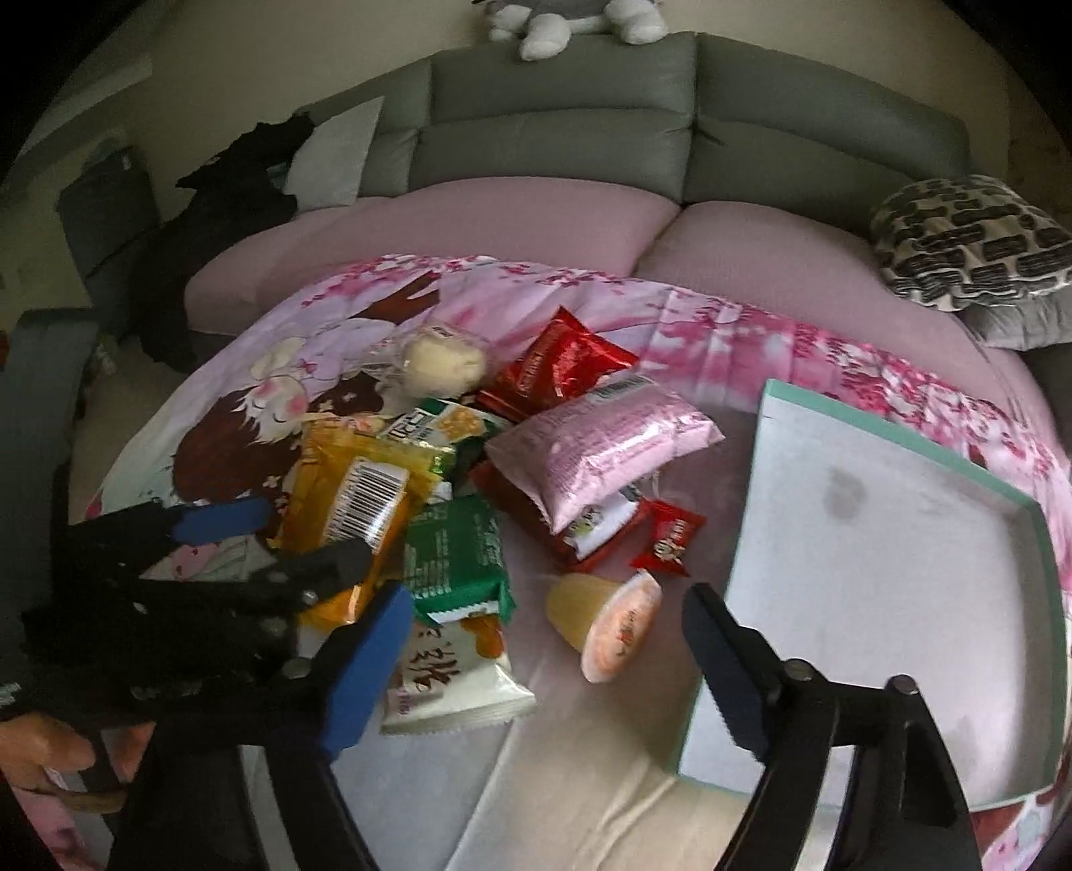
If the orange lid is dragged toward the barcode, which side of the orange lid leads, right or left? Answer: Left.
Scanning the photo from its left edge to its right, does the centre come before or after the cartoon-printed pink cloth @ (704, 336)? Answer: Before.
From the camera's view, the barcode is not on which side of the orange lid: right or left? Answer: Right.
